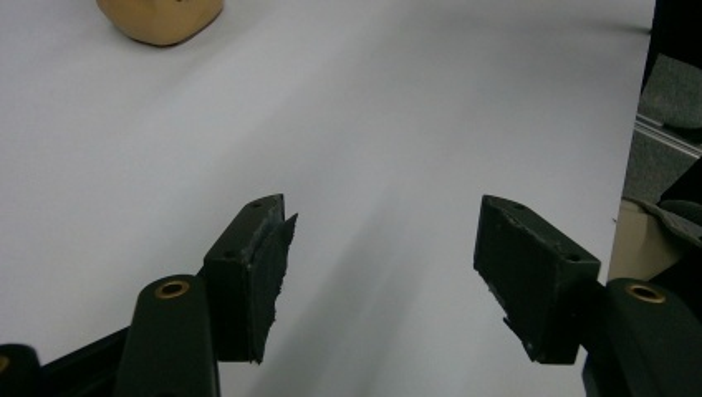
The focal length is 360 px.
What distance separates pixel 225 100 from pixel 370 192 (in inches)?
4.47

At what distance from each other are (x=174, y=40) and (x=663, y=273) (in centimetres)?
44.0

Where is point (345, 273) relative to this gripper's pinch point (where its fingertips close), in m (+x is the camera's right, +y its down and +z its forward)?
(-0.013, 0.031, 0.072)

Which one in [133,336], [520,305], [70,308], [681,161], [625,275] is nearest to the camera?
[133,336]

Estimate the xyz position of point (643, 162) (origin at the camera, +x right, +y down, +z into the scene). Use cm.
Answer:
(85.2, -10.5, 104.0)

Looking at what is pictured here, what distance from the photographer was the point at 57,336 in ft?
0.515

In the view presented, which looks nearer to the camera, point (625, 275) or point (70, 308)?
point (70, 308)

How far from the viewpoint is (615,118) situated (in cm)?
26.8

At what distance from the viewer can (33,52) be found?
237mm

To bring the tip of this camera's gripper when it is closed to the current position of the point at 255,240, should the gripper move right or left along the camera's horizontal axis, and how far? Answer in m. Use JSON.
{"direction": "left", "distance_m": 0.030}

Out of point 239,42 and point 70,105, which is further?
point 239,42

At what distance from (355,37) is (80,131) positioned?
198 mm

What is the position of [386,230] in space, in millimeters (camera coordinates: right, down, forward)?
(20, 18, 200)

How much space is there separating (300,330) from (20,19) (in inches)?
11.47

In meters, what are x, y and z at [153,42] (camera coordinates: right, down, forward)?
(-0.135, -0.107, 0.243)

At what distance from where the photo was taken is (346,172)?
0.217 meters

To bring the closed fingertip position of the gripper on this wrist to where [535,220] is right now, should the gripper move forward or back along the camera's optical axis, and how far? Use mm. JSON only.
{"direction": "back", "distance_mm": 30}

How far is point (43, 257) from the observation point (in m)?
0.173

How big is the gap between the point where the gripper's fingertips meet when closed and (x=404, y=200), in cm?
10.0

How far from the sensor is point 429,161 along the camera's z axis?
0.228 metres

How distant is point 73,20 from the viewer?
25.6 centimetres

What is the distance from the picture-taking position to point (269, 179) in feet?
0.684

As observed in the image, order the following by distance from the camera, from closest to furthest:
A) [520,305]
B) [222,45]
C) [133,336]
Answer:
1. [133,336]
2. [520,305]
3. [222,45]

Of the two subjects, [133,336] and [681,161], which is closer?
[133,336]

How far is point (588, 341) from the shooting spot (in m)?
0.068

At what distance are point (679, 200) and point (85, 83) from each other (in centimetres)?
56.8

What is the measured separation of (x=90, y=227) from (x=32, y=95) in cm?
10.7
